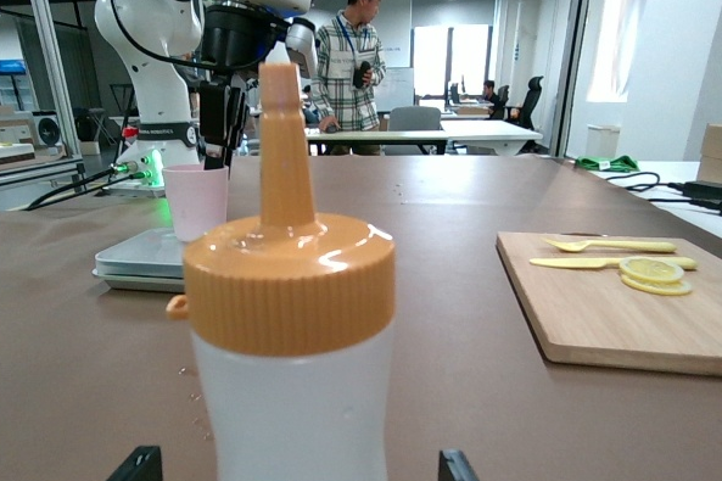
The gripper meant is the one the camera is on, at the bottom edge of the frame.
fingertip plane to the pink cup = 369 mm.
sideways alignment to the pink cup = 139 mm left.
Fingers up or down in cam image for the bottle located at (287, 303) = Up.
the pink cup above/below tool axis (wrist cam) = 124 mm up.
